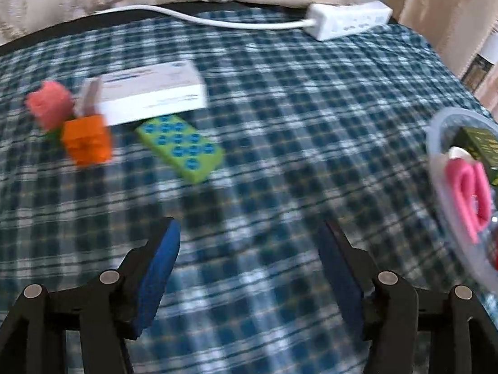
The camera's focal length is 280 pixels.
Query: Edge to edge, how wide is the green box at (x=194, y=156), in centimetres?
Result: 3 centimetres
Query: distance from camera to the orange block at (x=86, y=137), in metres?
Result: 0.16 metres
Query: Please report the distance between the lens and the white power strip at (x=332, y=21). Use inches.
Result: 13 inches
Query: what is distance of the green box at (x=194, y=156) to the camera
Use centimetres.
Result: 19 centimetres
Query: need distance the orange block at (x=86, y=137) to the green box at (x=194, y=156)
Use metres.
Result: 0.08 metres
